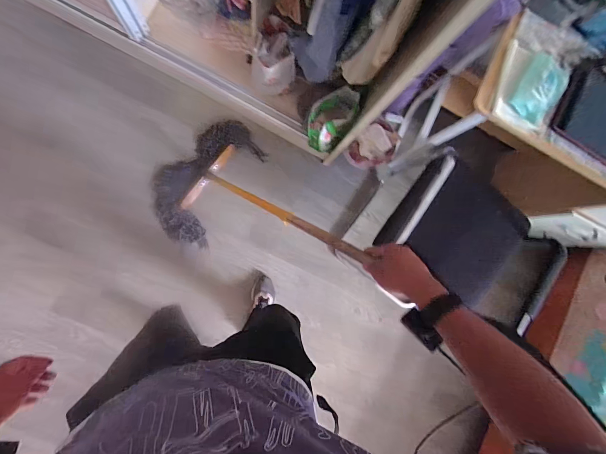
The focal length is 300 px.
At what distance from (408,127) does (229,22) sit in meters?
1.040

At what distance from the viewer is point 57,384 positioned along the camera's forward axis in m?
1.289

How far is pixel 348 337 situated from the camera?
5.159ft

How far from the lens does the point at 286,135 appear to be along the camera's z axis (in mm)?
1486

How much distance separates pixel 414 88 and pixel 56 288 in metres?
1.933

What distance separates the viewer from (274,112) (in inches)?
56.98

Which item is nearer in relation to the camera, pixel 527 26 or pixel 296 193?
pixel 527 26

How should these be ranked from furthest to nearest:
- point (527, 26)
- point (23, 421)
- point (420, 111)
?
point (420, 111), point (23, 421), point (527, 26)

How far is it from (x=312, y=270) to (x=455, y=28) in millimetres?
1238

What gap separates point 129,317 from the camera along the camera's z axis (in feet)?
4.682

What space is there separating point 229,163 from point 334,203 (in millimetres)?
551

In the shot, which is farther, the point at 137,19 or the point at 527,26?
the point at 137,19

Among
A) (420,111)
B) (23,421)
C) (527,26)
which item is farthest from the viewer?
(420,111)

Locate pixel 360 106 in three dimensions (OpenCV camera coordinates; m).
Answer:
(0.235, -0.499, 1.245)

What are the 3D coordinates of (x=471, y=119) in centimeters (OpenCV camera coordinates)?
(57.2, -36.6, 102.5)

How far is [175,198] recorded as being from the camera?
136.8cm

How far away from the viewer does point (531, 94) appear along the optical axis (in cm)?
87.2

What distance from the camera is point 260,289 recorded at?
4.609ft

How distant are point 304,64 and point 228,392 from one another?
1220 millimetres

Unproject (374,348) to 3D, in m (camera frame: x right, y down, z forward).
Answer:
(0.355, 0.606, 1.502)

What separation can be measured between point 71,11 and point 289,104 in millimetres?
1174

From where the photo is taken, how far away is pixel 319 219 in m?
1.528

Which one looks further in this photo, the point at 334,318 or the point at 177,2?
the point at 334,318
